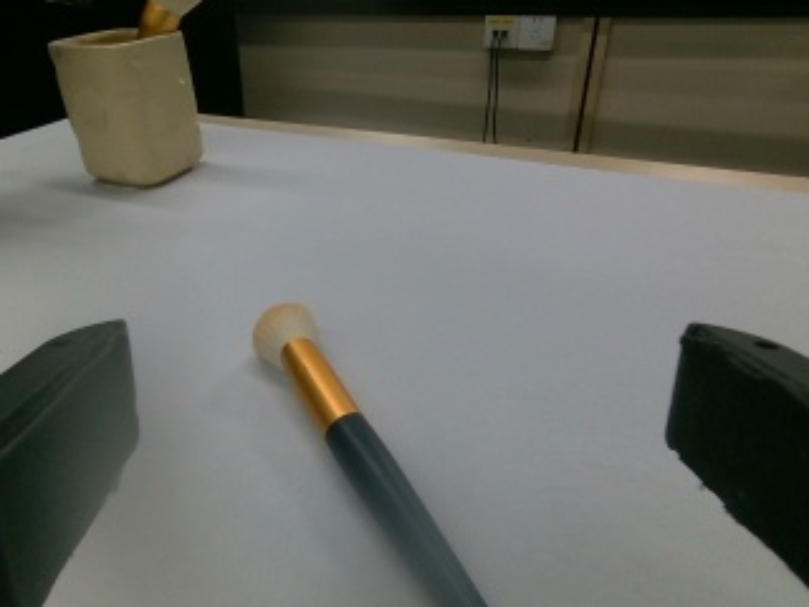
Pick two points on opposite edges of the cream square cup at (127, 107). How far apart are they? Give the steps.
Actual span ~ 9.5 cm
Edge pixels: (72, 121), (192, 91)
Apparent span = sqrt((192 - 72)**2 + (121 - 91)**2) = 124 px
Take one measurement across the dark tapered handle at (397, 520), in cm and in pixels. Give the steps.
Actual span ~ 1.4 cm
Edge pixels: (384, 530), (421, 504)
Apparent span = sqrt((421 - 384)**2 + (530 - 504)**2) = 45 px
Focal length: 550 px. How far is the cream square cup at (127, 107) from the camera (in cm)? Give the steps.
Distance from the camera = focal length * actual span / apparent span = 550 * 9.5 / 124 = 42.1 cm
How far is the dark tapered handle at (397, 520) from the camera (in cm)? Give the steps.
Distance from the camera = focal length * actual span / apparent span = 550 * 1.4 / 45 = 17.1 cm
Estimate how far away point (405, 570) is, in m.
0.161
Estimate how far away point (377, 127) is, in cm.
167.1
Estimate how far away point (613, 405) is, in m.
0.213
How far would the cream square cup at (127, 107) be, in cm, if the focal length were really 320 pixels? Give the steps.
Distance from the camera = focal length * actual span / apparent span = 320 * 9.5 / 124 = 24.5 cm
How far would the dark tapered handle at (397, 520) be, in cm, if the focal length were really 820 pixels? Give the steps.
Distance from the camera = focal length * actual span / apparent span = 820 * 1.4 / 45 = 25.5 cm
